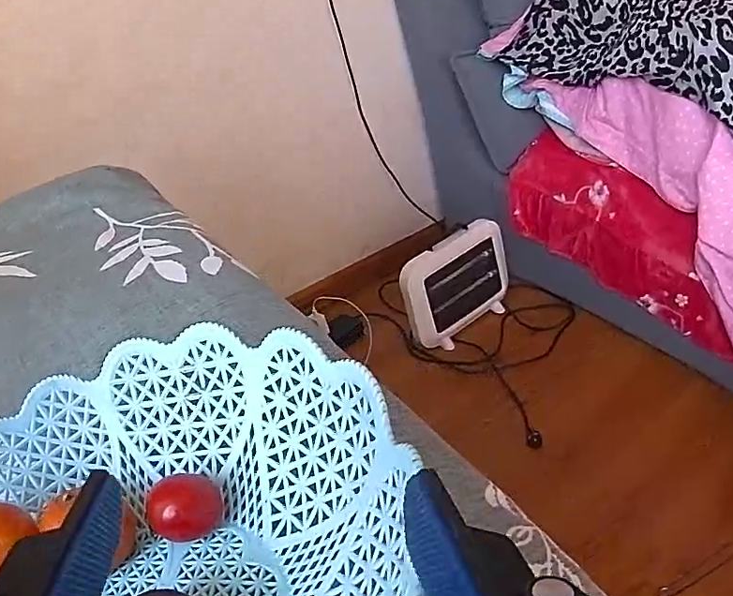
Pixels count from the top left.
- I need the actual distance from point (546, 67) to point (693, 424), not the on-screen one. Use centimetres. Answer in JSON.
- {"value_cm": 88}
- What's the straight distance from point (166, 296) over to point (275, 13)? Use centimetres. Answer in JSON.
- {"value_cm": 121}
- Assess if point (546, 67) is at a larger distance from the camera than point (518, 268). Answer in JSON.
- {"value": false}
- What depth does the camera see point (166, 296) at? Use centimetres. Answer in JSON.
- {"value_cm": 36}
- Find the depth of point (710, 113). Use centimetres. Answer in JSON.
- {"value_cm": 93}
- Looking at this photo, is point (328, 232) or point (275, 13) farther from where the picture was taken? Answer in JSON.
- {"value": "point (328, 232)"}
- Camera distance of point (693, 424)? Use centimetres. Answer in JSON.
- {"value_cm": 108}
